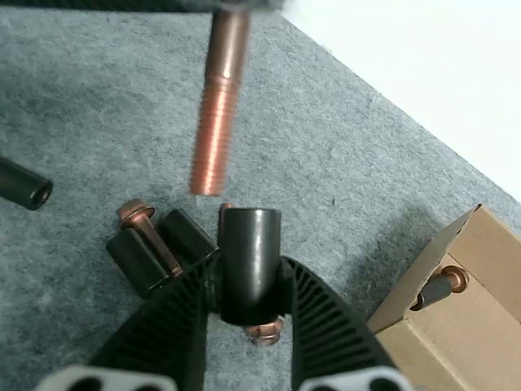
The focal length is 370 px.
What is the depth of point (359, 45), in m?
0.421
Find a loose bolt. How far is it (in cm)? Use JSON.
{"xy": [139, 221], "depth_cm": 19.3}
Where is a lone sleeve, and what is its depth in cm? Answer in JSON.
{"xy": [24, 184], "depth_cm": 17.9}
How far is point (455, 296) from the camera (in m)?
0.273
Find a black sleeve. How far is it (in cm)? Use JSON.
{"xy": [251, 253], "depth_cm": 11.9}
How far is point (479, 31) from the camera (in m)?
0.358
